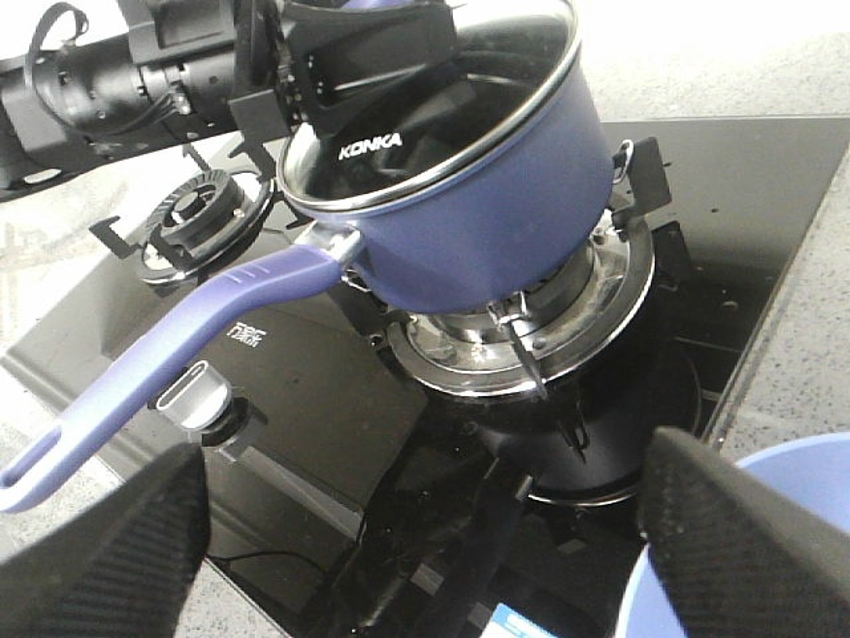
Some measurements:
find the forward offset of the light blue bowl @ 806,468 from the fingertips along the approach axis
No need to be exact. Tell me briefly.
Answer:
The light blue bowl @ 806,468 is 8 cm ahead.
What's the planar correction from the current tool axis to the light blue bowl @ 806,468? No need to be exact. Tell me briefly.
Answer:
You'd move 12 cm right and 5 cm down.
